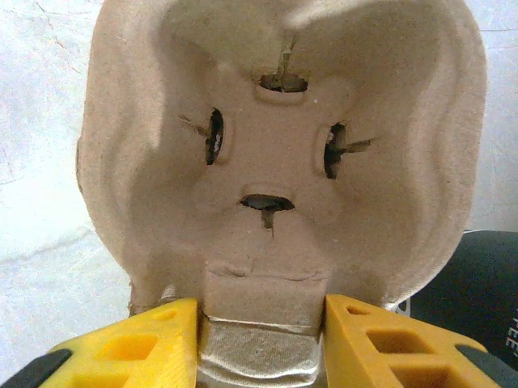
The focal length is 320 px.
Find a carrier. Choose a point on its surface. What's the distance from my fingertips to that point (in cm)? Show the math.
Where the fingertips would meet: pixel (260, 314), depth ≈ 9.3 cm
Carrier: pixel (275, 145), depth ≈ 12.6 cm
Ahead = object depth − fingertip depth = 12.6 − 9.3 = 3.3 cm
Right of the fingertips ≈ 0.7 cm
Down from the fingertips ≈ -5.5 cm
Total distance = √(ahead² + right² + down²) = √(3.3² + 0.7² + (-5.5)²) = 6.5 cm
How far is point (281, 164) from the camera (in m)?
0.126
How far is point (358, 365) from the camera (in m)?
0.061
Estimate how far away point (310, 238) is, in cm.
10.3
